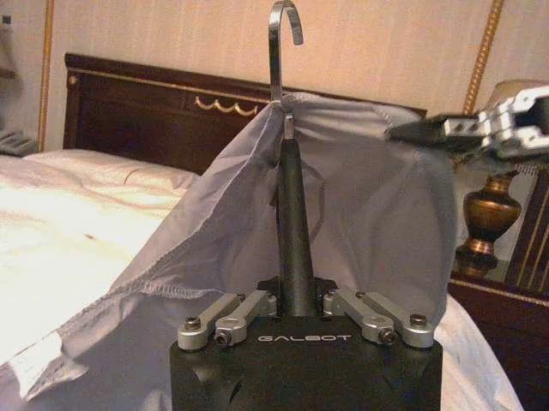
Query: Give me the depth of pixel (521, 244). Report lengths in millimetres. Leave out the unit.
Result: 1594
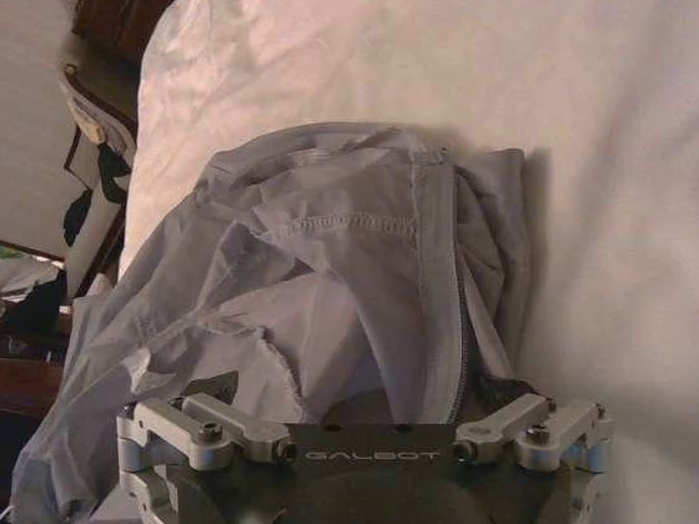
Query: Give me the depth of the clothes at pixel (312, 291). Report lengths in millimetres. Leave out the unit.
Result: 277
